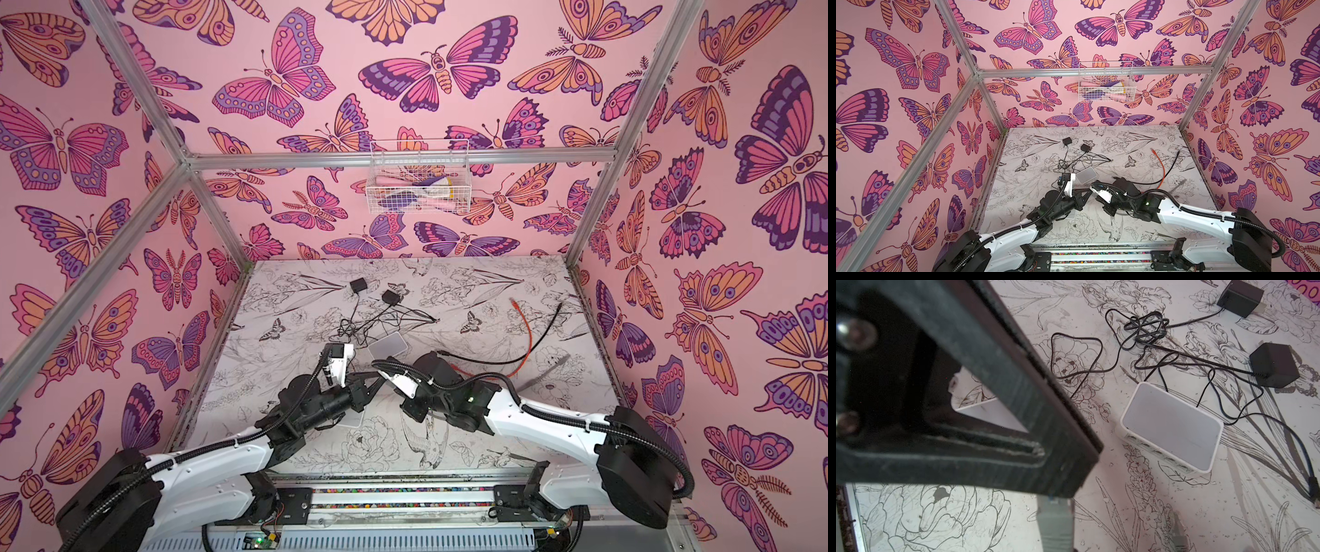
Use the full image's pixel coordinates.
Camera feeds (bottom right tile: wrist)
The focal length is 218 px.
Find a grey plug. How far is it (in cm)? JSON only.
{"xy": [1055, 535], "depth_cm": 8.1}
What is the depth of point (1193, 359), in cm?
30.5
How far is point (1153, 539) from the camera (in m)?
0.22
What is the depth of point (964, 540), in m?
0.21
